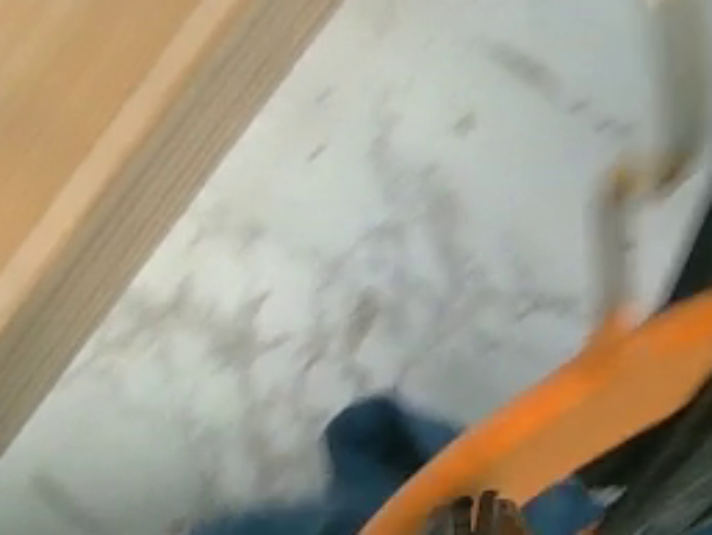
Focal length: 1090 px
- The spot at (242, 101) — depth?
- 43.8 cm
- How far does the spot at (211, 70) lie from the point of view of this shot?
- 41.1 cm
- Compute the depth of the spot at (552, 6) in camera coordinates.
- 42.5 cm
- From the camera, how far is the spot at (597, 206)?
- 40.3 cm
- camera to the spot at (563, 189) distance pls
- 40.8 cm
